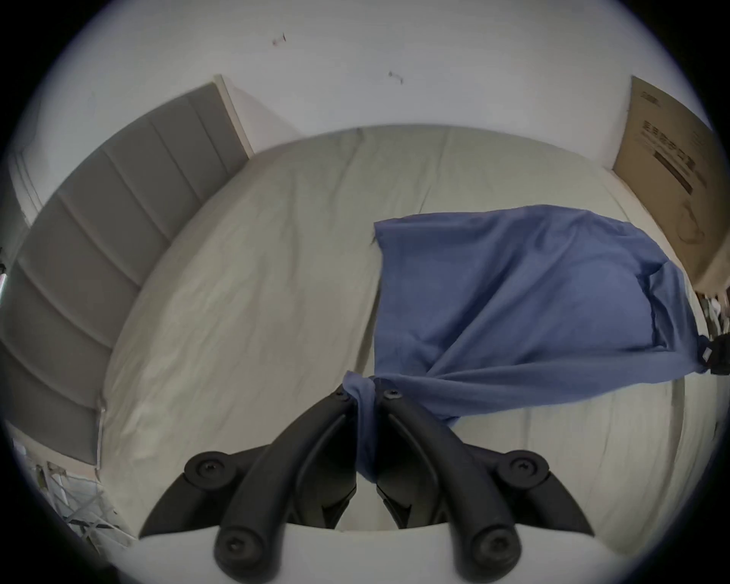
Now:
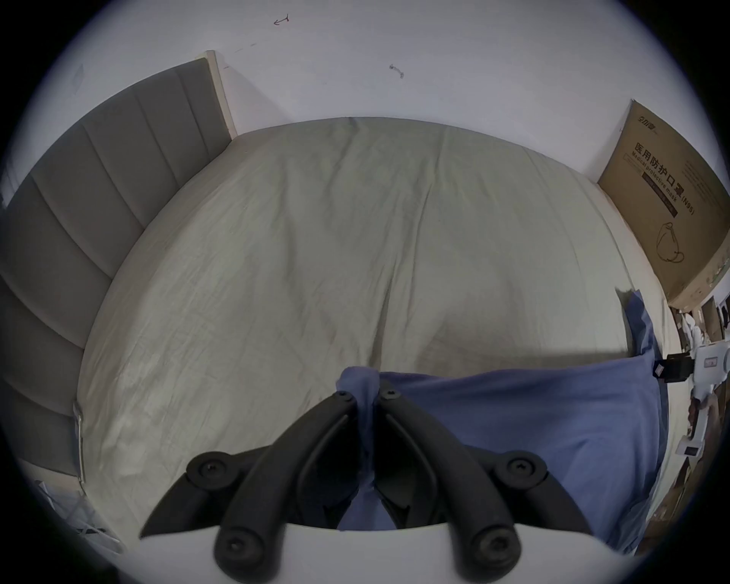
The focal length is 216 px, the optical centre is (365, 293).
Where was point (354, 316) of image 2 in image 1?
[349, 310]
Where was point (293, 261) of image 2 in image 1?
[297, 263]
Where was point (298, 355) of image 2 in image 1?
[296, 346]
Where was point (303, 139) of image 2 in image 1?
[313, 152]
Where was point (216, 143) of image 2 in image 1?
[233, 162]
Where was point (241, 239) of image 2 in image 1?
[253, 247]
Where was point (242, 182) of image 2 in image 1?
[256, 196]
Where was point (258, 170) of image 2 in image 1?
[271, 184]
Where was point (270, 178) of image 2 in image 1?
[281, 191]
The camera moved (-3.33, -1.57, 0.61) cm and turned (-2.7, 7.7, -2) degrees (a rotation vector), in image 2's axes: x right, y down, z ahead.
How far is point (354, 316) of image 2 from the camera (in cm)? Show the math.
In image 1: (349, 310)
Lens distortion: small
With the camera's turn undone = (349, 310) rotated by (2.7, -7.7, 2) degrees = (319, 299)
Shift in x = 319 - 354 = -35 px
Pixels from centre = 319 - 365 = -46 px
Depth = (focal length * move right - pixels from centre * move ahead) / shift = (216 * (-3.33) - (-46) * 0.61) / (-35) = (-719.28 - (-28.06)) / (-35) = -691.22 / (-35) = 19.7 cm
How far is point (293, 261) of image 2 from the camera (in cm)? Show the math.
In image 1: (297, 263)
Lens distortion: small
With the camera's turn undone = (297, 263) rotated by (2.7, -7.7, 2) degrees = (264, 248)
Shift in x = 264 - 293 = -29 px
Pixels from centre = 264 - 365 = -101 px
Depth = (focal length * move right - pixels from centre * move ahead) / shift = (216 * (-3.33) - (-101) * 0.61) / (-29) = (-719.28 - (-61.61)) / (-29) = -657.67 / (-29) = 22.7 cm
